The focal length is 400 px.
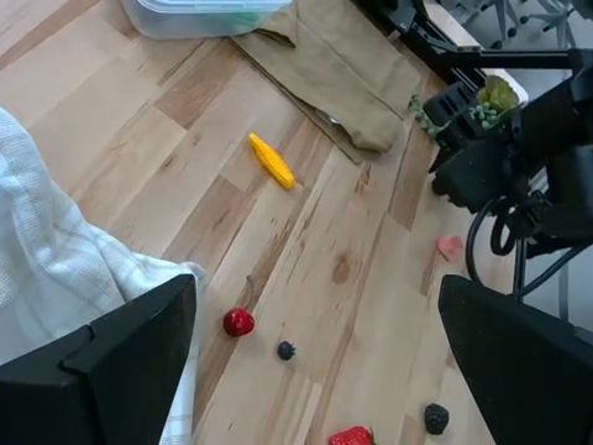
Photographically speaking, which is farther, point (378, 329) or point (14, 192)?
point (378, 329)

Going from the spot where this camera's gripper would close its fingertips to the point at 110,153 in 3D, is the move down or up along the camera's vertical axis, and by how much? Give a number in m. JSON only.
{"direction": "up", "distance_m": 0.076}

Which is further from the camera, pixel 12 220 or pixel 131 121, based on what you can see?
pixel 131 121

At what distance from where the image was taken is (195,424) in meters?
0.287

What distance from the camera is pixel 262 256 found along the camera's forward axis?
36.2cm

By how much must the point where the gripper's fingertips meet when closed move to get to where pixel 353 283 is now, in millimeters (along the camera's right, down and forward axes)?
(49, 42, 296)

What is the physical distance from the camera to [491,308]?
86 millimetres

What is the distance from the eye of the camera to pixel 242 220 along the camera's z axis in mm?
365

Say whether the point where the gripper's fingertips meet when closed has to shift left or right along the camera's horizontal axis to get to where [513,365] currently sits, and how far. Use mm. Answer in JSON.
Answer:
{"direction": "right", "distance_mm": 35}

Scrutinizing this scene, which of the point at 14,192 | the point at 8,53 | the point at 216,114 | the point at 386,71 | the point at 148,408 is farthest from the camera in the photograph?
the point at 386,71

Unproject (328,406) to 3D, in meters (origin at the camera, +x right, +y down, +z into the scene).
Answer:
(0.027, 0.159, 0.346)

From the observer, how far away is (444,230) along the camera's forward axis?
507 mm

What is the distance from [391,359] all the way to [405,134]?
0.293 metres

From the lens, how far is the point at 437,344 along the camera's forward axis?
0.435 metres

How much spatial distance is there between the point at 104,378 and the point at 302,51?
0.483 metres

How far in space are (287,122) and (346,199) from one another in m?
0.105

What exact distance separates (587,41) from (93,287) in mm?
4482

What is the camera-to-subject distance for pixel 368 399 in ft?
1.210

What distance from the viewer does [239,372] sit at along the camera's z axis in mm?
316

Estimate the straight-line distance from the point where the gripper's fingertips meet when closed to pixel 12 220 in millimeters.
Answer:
202

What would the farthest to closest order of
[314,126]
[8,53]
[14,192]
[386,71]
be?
[386,71] → [314,126] → [8,53] → [14,192]

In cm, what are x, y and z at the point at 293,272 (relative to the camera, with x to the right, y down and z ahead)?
(-0.3, 4.7, 37.3)

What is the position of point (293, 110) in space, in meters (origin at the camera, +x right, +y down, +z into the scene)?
(-0.004, -0.124, 0.445)

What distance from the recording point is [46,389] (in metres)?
0.048

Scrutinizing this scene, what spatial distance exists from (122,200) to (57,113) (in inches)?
3.40

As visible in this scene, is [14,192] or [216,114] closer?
[14,192]

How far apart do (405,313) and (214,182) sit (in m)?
0.241
